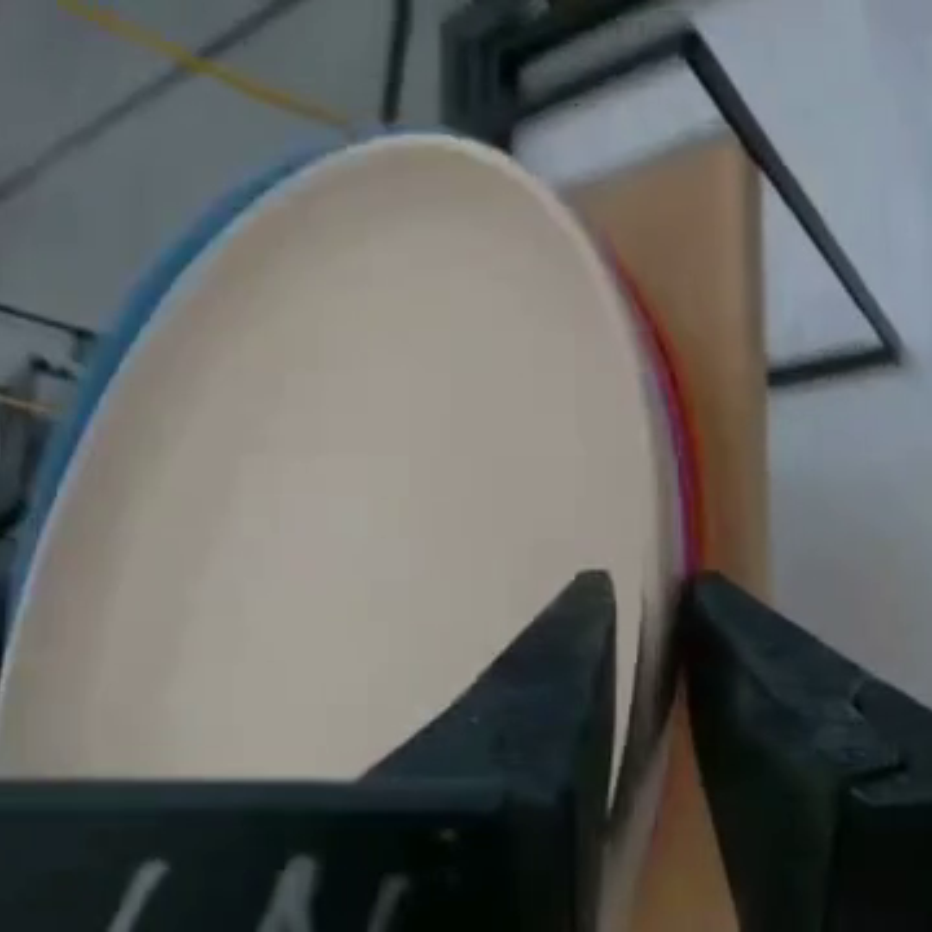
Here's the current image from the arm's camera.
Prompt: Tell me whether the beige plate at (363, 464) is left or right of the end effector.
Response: left

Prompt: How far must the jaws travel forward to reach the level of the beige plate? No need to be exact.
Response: 7 cm

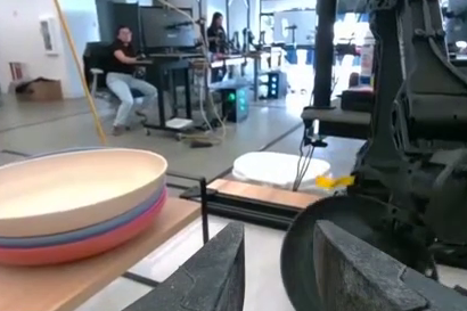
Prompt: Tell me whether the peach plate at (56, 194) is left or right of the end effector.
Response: left

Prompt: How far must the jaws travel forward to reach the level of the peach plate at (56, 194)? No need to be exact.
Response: 28 cm

